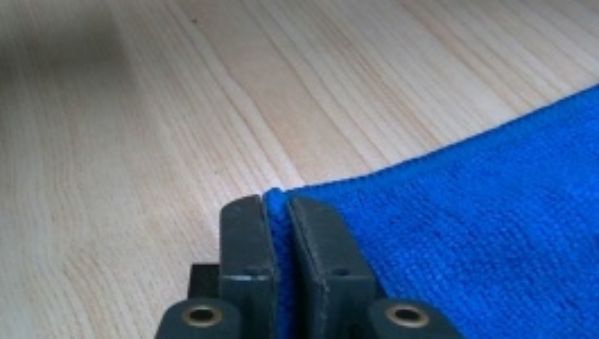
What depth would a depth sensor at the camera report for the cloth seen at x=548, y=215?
117 millimeters
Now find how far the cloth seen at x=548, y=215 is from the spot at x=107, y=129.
119 millimeters
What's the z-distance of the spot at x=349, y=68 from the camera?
164 millimeters
